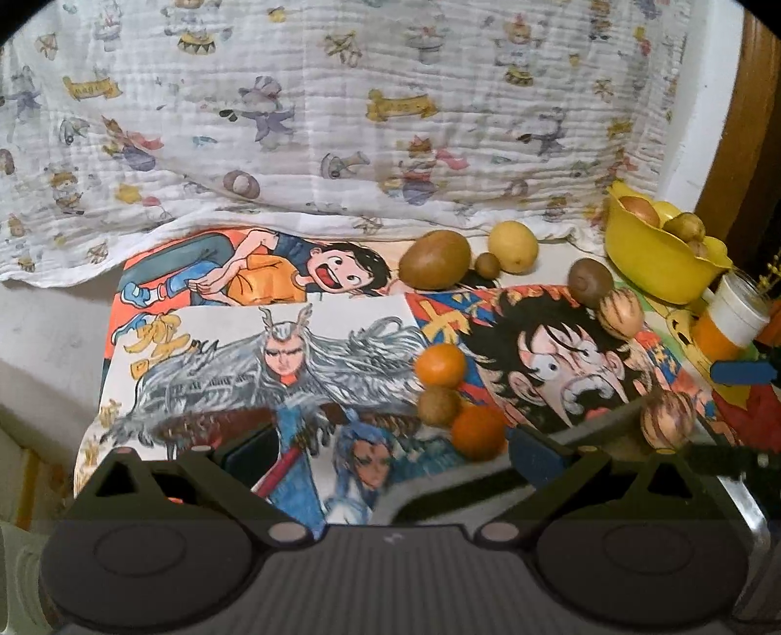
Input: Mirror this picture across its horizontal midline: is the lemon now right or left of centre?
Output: Right.
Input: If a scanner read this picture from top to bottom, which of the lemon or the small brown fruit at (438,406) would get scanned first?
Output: The lemon.
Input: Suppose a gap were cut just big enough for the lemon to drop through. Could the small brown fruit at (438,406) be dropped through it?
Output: Yes.
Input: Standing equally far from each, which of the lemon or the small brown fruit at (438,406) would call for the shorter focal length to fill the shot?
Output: The lemon.
